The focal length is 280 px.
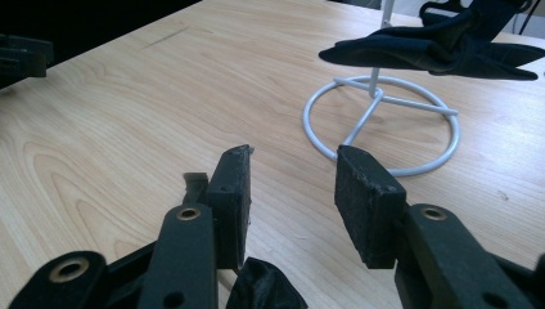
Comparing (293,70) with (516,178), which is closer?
(516,178)

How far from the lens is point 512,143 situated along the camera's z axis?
229 millimetres

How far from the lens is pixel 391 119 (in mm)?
259

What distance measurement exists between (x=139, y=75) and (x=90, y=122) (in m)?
0.092

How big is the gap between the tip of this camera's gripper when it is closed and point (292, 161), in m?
0.121

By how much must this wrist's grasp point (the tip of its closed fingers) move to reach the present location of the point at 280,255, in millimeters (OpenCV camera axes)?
(-3, 59, 68)

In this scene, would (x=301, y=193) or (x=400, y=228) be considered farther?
(x=301, y=193)

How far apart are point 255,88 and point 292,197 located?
151 millimetres

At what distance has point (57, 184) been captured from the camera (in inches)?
9.30

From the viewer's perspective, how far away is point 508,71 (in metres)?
0.139

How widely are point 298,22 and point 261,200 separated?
0.318 meters

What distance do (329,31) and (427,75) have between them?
152 mm

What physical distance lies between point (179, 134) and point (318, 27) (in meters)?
0.264

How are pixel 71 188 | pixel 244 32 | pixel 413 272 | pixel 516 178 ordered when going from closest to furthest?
pixel 413 272, pixel 516 178, pixel 71 188, pixel 244 32

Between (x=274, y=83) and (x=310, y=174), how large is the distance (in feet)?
0.445

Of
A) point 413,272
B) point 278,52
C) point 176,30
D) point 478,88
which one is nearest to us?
point 413,272

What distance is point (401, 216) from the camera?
73 mm

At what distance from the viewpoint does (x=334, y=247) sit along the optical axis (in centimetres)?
18.1

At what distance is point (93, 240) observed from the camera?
0.198 meters

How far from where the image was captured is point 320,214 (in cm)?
19.8

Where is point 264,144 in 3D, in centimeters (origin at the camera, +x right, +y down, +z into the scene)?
(-0.7, -0.8, 24.9)

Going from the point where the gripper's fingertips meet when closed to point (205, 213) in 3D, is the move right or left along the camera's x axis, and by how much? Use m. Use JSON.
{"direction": "left", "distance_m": 0.025}

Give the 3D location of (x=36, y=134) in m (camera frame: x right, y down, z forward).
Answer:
(-0.243, -0.020, 0.286)

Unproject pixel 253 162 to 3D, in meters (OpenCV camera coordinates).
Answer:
(-0.015, 0.007, 0.236)

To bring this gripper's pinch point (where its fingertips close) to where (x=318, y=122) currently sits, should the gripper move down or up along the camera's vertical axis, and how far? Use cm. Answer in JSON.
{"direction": "up", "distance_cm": 3.6}

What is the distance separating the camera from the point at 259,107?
286 millimetres

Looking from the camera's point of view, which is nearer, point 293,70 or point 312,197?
point 312,197
